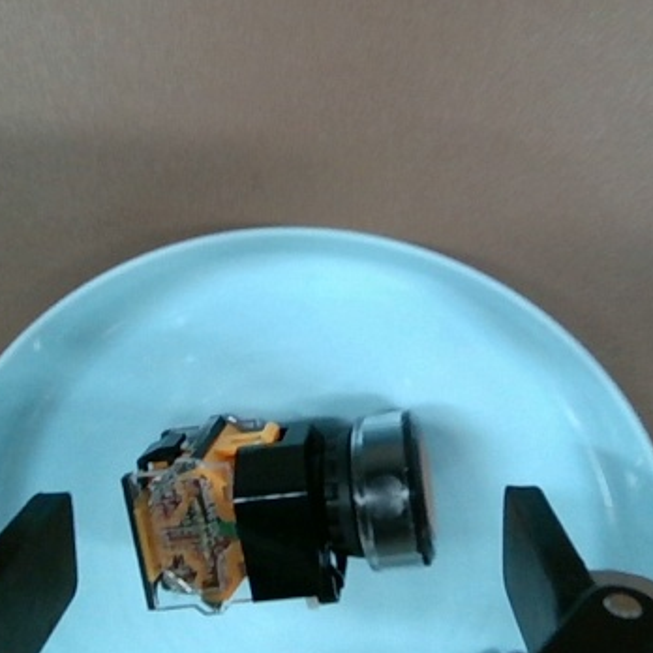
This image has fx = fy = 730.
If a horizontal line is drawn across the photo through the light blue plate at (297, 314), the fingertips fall below it.
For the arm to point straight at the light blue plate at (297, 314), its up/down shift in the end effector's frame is 0.040 m up.
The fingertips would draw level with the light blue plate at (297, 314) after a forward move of 0.020 m.
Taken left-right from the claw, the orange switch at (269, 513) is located 0.005 m to the left.
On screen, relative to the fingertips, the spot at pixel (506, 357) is higher.
